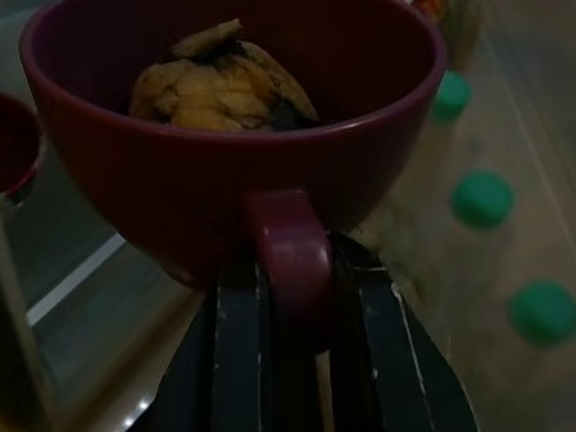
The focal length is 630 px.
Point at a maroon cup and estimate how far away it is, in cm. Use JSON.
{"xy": [190, 196], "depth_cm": 10.8}
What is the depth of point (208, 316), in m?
0.086
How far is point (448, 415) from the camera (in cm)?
7.0
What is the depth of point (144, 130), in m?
0.099
